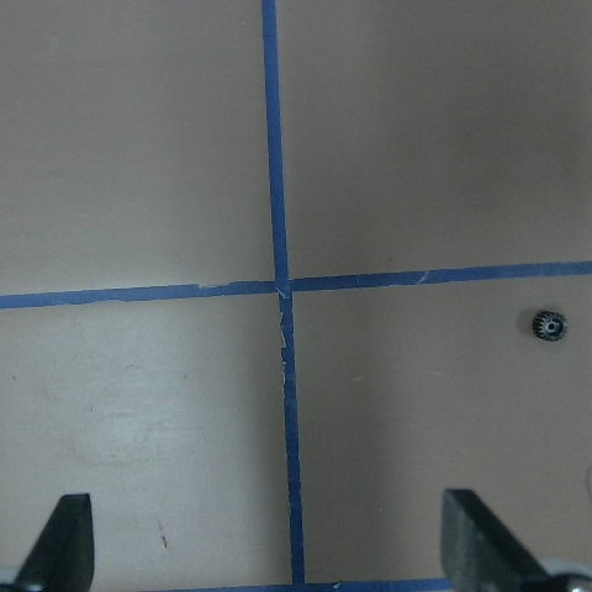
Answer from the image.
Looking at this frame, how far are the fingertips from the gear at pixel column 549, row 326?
35.2cm in a straight line.
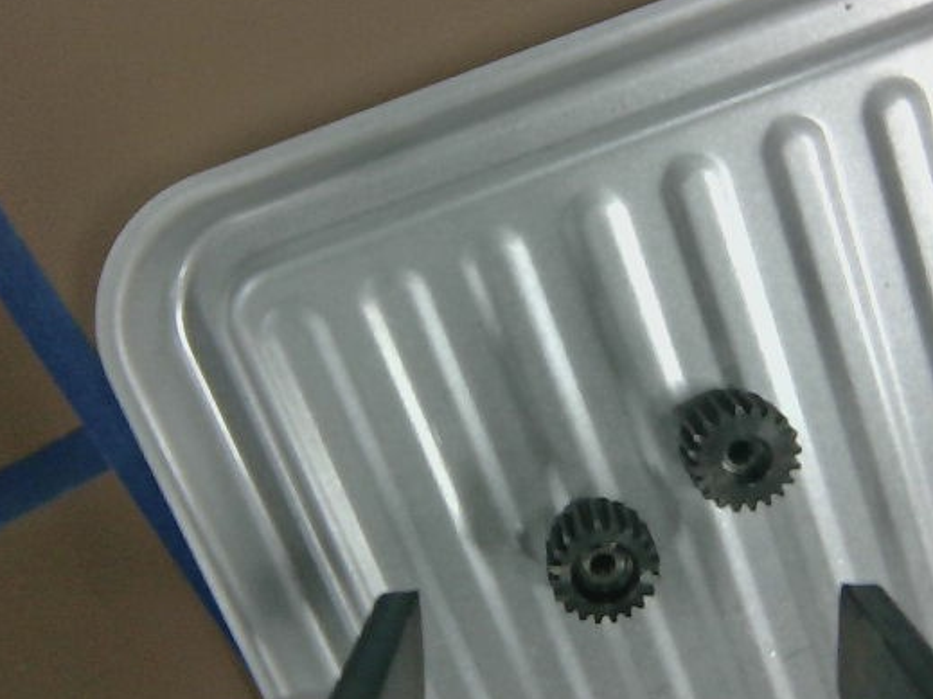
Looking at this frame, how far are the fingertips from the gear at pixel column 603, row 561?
1.2cm in a straight line.
